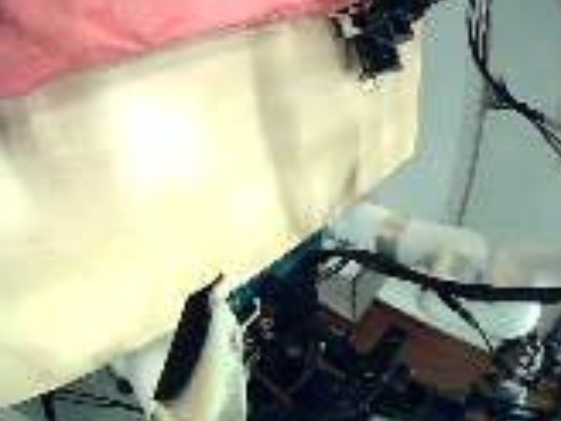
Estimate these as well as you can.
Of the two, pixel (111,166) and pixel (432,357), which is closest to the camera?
pixel (111,166)

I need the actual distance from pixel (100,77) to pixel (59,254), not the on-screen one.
16.0cm

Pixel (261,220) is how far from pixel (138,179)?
17.7cm

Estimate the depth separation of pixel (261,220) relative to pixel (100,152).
17.1cm

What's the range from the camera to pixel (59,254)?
18.9cm

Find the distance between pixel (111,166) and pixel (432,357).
172.4cm

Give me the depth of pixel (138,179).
21.9cm

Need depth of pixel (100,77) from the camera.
16.1cm

